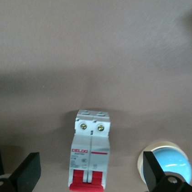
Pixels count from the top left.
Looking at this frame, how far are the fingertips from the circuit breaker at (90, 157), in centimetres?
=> Looks like 0.2 cm.
